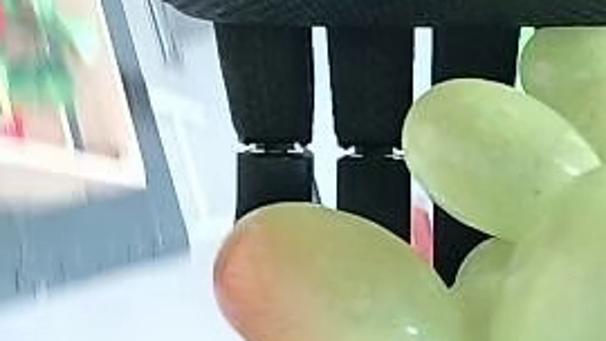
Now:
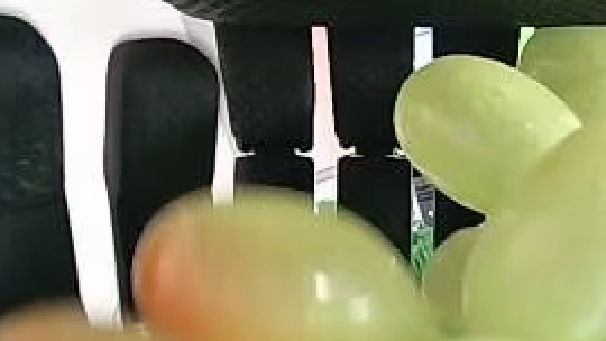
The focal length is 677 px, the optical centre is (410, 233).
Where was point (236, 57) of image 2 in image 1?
on the gripper
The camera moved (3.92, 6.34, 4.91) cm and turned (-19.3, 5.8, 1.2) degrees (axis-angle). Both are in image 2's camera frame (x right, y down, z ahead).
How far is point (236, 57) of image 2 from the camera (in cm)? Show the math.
Match in image 1: it moves with the camera, so can't triangulate
Depth ~ 11.0 cm
